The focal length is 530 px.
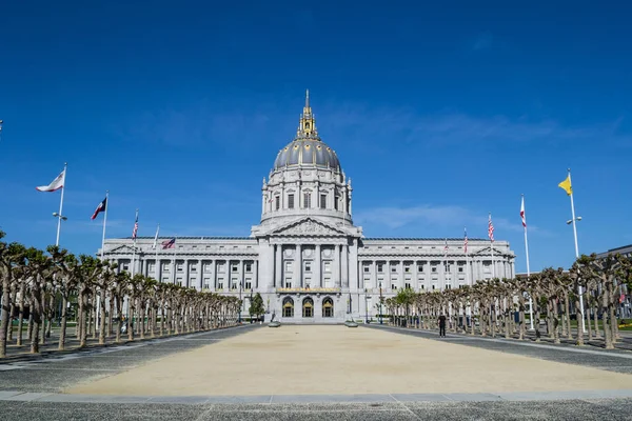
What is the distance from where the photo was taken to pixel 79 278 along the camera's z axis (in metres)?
37.8

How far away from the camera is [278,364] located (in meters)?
22.8

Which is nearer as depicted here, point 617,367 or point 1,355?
point 617,367

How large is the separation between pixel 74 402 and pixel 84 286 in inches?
1101

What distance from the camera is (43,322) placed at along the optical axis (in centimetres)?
3547

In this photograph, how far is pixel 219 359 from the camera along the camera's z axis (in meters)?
25.6

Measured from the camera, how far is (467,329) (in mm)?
63688

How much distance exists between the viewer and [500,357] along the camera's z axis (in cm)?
2639

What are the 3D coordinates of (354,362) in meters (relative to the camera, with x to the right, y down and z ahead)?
(1.70, 6.72, 23.48)

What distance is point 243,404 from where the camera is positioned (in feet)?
41.9

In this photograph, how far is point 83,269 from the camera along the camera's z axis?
39.4 meters

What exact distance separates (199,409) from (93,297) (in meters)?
45.7

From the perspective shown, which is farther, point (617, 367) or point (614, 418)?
point (617, 367)

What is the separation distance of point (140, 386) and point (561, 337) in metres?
43.9

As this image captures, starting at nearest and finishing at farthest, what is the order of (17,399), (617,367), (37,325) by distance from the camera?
(17,399) < (617,367) < (37,325)

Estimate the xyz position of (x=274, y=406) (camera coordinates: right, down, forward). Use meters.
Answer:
(-0.97, 4.60, 12.45)

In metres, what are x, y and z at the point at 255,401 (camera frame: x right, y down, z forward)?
(-1.50, 4.73, 13.16)

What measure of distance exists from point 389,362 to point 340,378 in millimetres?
6226

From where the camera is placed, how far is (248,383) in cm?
1667

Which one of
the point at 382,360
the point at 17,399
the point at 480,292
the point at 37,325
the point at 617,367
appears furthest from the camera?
the point at 480,292

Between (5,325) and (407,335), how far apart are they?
119ft

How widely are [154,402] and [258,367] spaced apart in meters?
8.95

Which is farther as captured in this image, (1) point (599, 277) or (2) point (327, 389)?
(1) point (599, 277)
